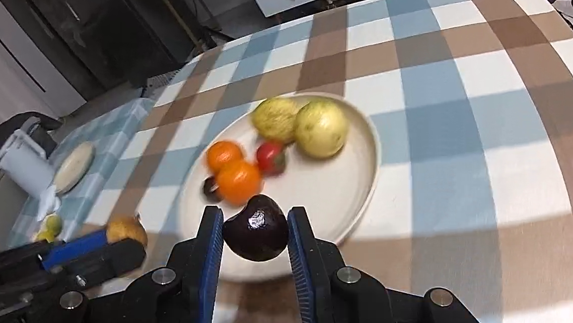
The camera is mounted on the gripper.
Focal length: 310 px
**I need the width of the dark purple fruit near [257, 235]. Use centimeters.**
2.6 centimeters.

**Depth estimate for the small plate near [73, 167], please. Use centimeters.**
82.5 centimeters.

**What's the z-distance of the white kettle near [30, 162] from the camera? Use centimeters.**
90.0 centimeters.

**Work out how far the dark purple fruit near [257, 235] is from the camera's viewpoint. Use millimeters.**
120 millimeters.

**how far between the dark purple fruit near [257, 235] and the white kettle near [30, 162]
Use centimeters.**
111.8 centimeters.

